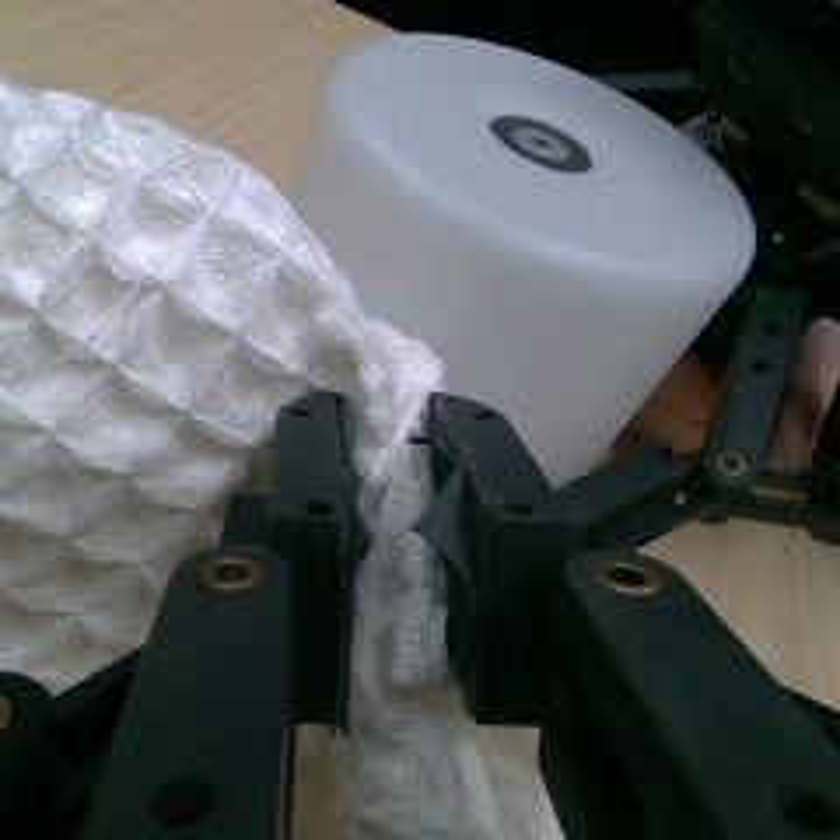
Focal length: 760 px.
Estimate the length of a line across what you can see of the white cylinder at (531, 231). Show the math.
True span ≈ 7.9 cm
Edges: (336, 62), (674, 355)
Span in pixels = √((674 - 336)² + (355 - 62)²) = 447 px
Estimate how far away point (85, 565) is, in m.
0.098
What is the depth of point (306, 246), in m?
0.099
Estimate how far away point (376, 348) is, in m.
0.105
